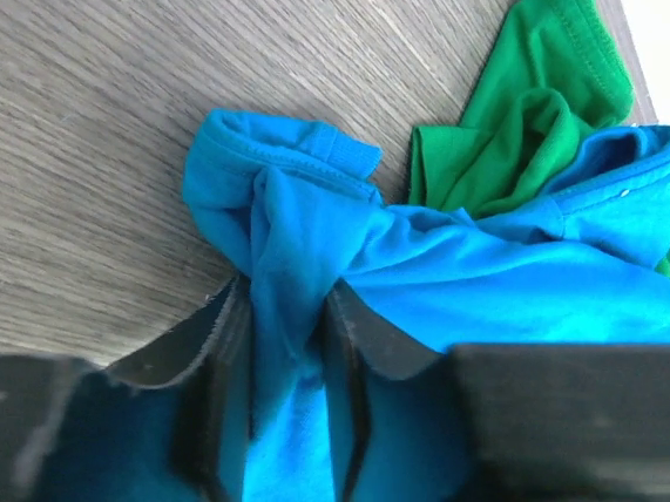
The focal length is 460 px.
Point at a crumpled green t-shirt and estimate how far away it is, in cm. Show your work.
Location: (530, 103)
Edge pixels: (408, 196), (607, 31)
Apparent size = √((607 − 408)² + (196 − 31)²) = 259 px
True size ≈ 10.6 cm
Distance from the camera = focal length × true size / apparent size = 460 × 10.6 / 259 = 18.8 cm
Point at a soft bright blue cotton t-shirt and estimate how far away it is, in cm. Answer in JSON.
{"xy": [484, 279], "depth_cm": 16.2}
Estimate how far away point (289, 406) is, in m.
0.129
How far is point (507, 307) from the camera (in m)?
0.165
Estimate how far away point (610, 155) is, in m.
0.193
